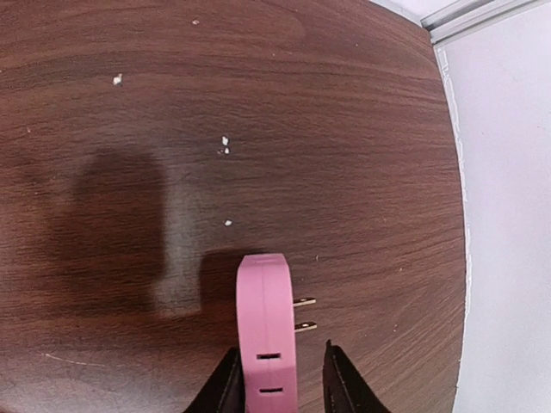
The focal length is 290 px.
**Can you tell me the distance from the gripper's fingers to the pink adapter @ [266, 330] (mm)? A rough figure will do. Leave out the unit.**
20

